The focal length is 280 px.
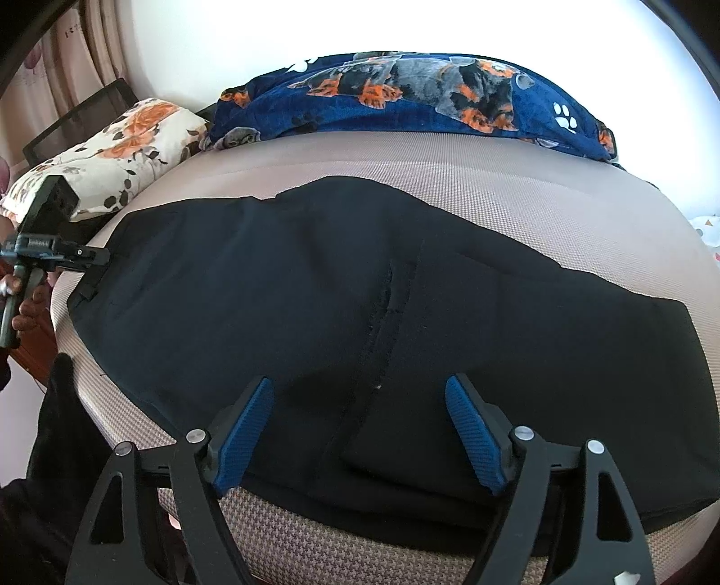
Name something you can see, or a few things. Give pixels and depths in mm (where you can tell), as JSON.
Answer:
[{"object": "blue dog-print blanket", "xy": [428, 94], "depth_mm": 345}, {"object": "floral pillow", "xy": [113, 153]}, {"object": "black pants", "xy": [315, 288], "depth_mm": 157}, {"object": "bed", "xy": [518, 184], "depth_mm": 256}]

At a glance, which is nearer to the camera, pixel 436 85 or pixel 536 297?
pixel 536 297

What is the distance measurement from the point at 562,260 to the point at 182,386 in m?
0.276

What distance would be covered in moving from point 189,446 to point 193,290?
0.134 m

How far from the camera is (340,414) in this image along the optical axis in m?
0.114

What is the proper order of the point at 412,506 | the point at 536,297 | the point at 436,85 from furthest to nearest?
the point at 436,85 → the point at 536,297 → the point at 412,506

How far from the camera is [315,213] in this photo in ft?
0.664

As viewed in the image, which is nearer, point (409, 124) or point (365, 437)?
point (365, 437)

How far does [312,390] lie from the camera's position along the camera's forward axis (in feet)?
0.397

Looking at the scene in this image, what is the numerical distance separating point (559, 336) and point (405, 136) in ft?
1.304

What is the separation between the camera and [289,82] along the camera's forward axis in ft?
1.393

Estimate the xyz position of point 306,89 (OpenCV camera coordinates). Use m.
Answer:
(-0.098, -0.410, 0.397)

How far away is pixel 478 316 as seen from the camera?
0.438 feet

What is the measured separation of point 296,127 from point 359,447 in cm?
54.8

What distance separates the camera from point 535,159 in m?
0.311

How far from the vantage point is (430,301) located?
0.457 feet

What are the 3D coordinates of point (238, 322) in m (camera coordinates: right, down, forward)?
(-0.069, 0.009, 0.150)

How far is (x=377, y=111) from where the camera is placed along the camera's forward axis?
392 mm
